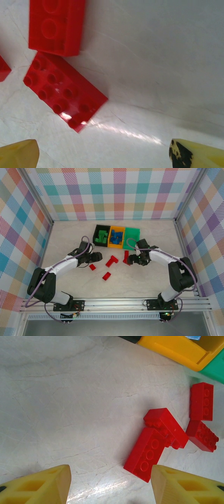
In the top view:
Is the fingertip distance to the eight-stud red brick at pixel <65, 94> shorter than 6.8 cm? (Y/N) Y
